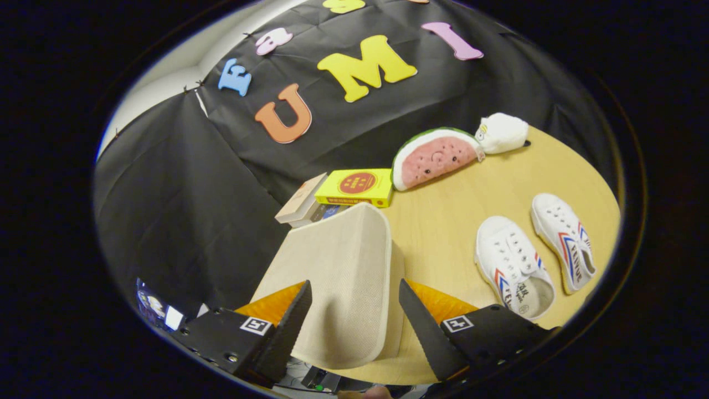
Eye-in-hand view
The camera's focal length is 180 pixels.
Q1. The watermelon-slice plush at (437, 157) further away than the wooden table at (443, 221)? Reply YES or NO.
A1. YES

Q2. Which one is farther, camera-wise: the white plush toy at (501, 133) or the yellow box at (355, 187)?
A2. the yellow box

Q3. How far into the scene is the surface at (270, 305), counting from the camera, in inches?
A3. around 3.6 in

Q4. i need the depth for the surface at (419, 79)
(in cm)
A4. around 54.2 cm

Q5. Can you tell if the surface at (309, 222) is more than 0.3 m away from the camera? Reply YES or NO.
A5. YES

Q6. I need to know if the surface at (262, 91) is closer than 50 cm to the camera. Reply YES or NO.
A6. NO

